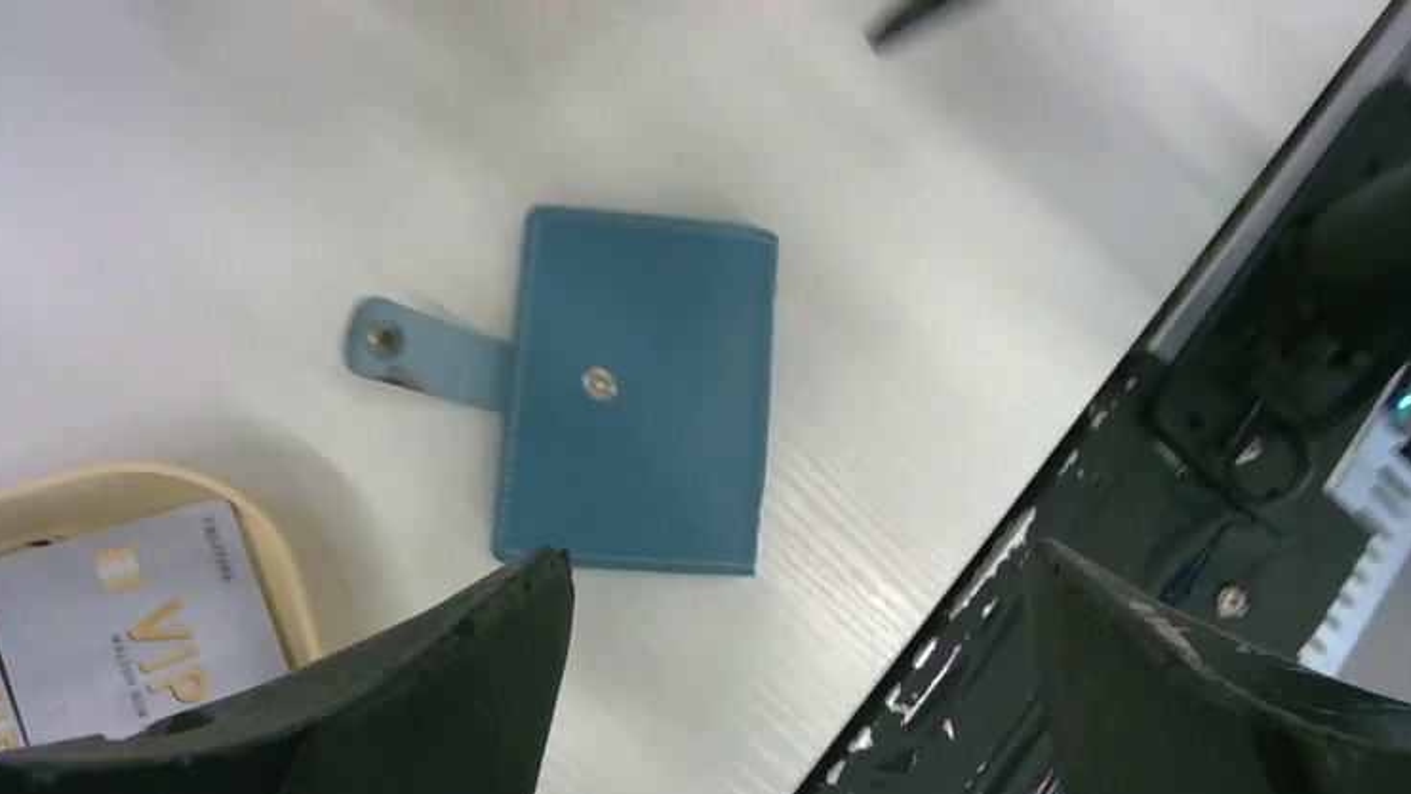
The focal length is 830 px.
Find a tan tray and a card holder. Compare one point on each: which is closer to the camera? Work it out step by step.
Tan tray: at (61, 505), depth: about 21.2 cm
Card holder: at (623, 381), depth: about 23.6 cm
Compare the depths: 21.2 < 23.6
Closer: tan tray
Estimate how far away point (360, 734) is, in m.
0.077
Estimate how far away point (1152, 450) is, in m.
0.292
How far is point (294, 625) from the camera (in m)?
0.222
